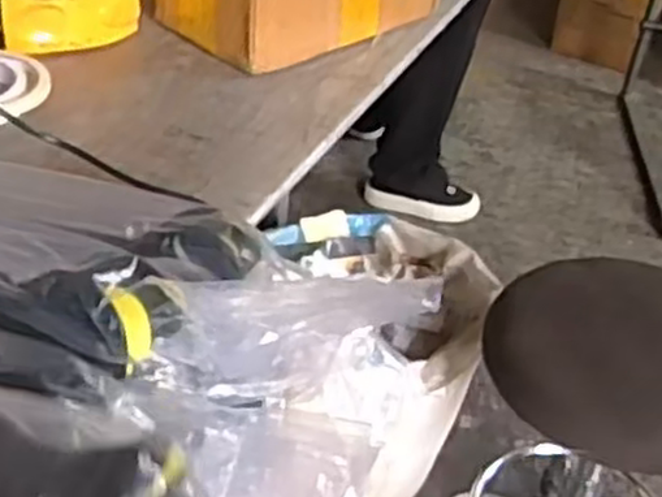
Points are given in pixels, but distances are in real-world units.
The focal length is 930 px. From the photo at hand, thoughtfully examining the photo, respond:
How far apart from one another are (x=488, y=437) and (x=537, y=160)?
0.777m

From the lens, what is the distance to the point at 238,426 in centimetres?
43.3

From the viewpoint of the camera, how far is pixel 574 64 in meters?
2.404

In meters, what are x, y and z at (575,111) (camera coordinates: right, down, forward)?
(0.593, -0.333, 2.193)

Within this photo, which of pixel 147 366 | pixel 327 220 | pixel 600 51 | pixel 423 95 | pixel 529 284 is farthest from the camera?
pixel 600 51

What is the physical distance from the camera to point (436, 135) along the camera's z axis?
5.992ft

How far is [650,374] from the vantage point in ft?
3.152

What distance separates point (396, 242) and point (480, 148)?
84.3 cm

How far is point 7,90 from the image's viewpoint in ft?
2.417

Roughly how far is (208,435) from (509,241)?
1.469m

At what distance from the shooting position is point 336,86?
2.654ft

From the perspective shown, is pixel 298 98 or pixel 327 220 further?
pixel 327 220

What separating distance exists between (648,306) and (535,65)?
1.513 metres

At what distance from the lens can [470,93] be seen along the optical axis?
224.7cm

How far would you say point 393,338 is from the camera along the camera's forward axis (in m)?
1.172

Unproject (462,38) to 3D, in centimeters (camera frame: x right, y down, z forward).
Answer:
(24.8, -39.7, 172.2)

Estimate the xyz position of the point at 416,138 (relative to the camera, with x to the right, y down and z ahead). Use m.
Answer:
(0.174, -0.221, 1.848)

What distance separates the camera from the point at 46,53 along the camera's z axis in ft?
2.629

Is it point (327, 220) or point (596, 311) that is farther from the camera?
point (327, 220)

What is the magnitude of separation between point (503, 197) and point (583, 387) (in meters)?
1.028

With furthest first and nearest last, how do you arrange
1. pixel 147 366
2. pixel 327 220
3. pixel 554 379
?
pixel 327 220
pixel 554 379
pixel 147 366

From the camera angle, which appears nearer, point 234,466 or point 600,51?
point 234,466

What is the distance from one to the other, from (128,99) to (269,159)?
13.7 cm
